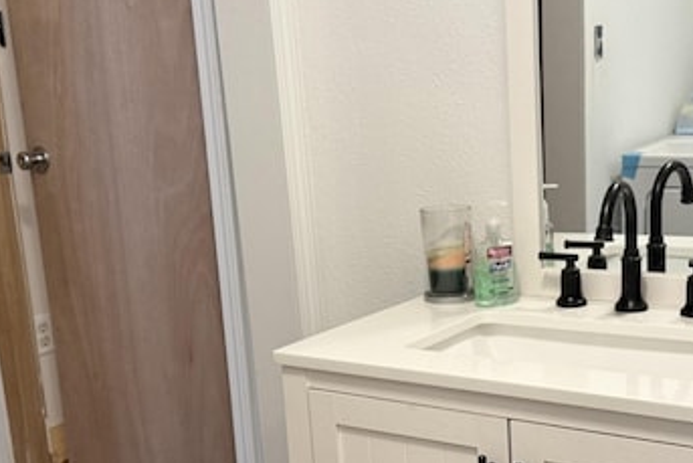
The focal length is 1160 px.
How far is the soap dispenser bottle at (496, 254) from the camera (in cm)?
185.0
